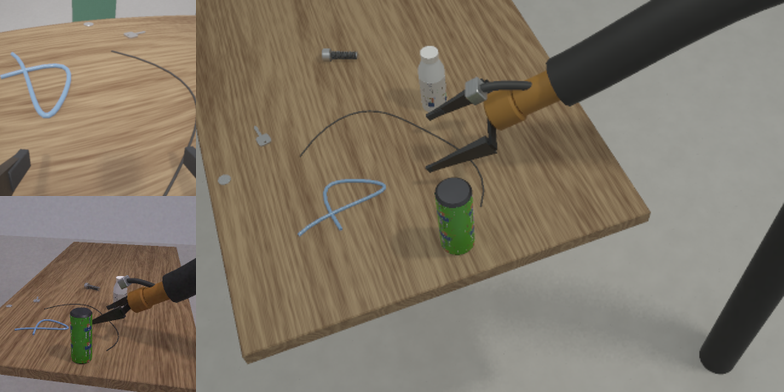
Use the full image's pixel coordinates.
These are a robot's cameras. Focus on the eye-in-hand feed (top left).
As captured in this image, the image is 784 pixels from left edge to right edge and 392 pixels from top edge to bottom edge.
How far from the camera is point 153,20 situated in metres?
0.45

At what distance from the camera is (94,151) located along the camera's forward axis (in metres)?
0.18

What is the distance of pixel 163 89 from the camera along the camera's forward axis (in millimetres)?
250

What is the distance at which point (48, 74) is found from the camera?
0.886 ft

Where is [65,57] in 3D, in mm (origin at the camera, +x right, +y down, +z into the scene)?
(-50, -60, 304)

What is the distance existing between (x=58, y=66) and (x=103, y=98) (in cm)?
8.5

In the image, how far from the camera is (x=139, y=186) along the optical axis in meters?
0.15

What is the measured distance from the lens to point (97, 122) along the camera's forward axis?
0.21 meters

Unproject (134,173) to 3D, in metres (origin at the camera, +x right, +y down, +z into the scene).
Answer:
(0.030, 0.064, 0.164)

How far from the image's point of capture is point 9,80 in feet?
0.84

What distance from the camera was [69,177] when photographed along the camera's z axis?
0.16 meters

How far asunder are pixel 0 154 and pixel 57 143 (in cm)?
5.5

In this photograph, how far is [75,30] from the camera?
1.266 ft

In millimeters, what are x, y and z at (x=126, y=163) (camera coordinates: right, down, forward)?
(24, 57, 172)
